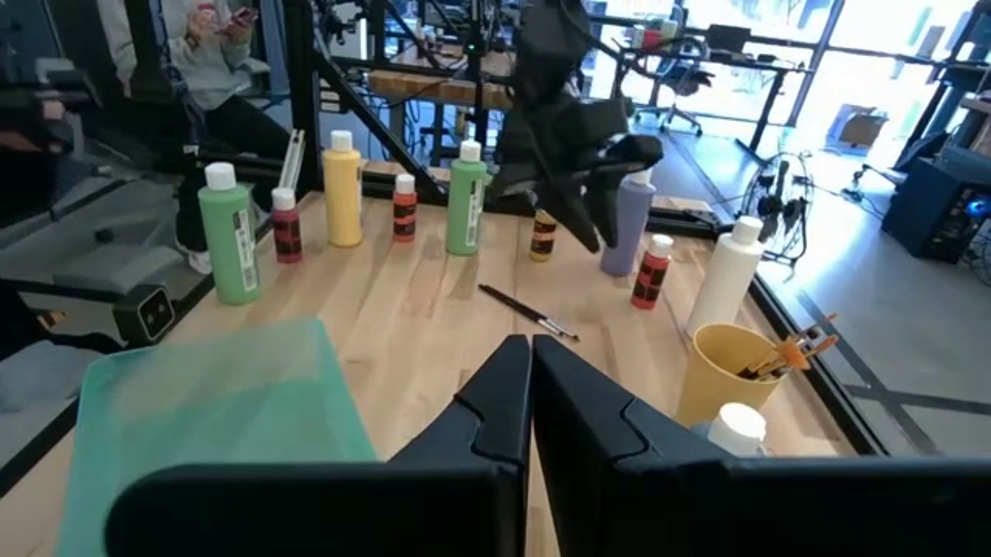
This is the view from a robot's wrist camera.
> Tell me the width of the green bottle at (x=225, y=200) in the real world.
The green bottle at (x=225, y=200): about 50 mm.
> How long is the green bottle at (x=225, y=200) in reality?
About 162 mm, I think.
